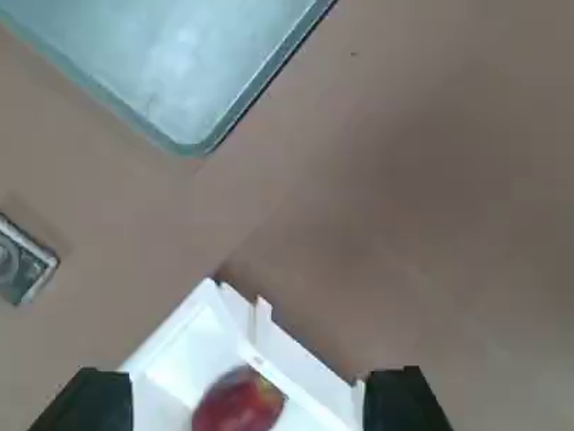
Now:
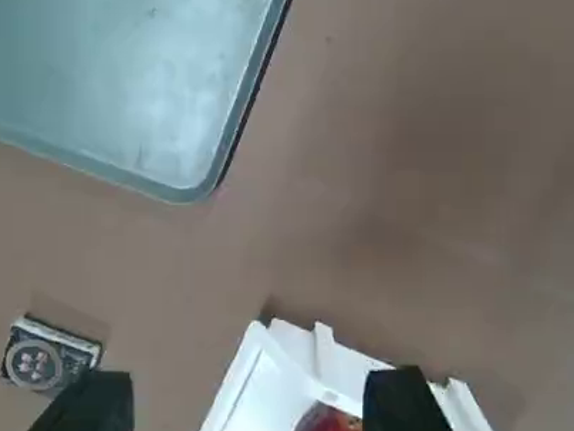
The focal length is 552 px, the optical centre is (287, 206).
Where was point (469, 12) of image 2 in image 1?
[476, 71]
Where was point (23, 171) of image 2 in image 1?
[38, 80]
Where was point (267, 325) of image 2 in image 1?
[218, 285]
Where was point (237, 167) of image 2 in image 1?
[235, 139]
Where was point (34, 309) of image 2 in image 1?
[6, 206]
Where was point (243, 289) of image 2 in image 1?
[205, 248]
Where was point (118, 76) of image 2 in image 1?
[154, 23]
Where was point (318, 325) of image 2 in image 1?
[260, 299]
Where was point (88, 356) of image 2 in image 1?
[45, 266]
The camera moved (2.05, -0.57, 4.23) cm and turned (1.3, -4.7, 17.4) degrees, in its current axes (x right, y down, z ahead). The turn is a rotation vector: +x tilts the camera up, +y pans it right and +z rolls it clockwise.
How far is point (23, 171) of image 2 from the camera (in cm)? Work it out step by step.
Same point in image 1: (38, 80)
Lens distortion: small
With the camera's turn undone = (38, 80) rotated by (-1.3, 4.7, -17.4) degrees = (68, 167)
Disparity in x = 68 − 23 = 45 px
Pixels from centre = 68 − 287 = -219 px
Depth = (focal length × move right − pixels from centre × move ahead) ÷ disparity = (552 × 2.05 − (-219) × 4.23) ÷ 45 = (1131.6 − (-926.37)) ÷ 45 = 2057.97 ÷ 45 = 45.7 cm
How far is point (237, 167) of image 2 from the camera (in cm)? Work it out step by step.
Same point in image 1: (235, 139)
Lens distortion: small
With the camera's turn undone = (235, 139) rotated by (-1.3, 4.7, -17.4) degrees = (264, 163)
Disparity in x = 264 − 237 = 27 px
Pixels from centre = 264 − 287 = -23 px
Depth = (focal length × move right − pixels from centre × move ahead) ÷ disparity = (552 × 2.05 − (-23) × 4.23) ÷ 27 = (1131.6 − (-97.29)) ÷ 27 = 1228.89 ÷ 27 = 45.5 cm
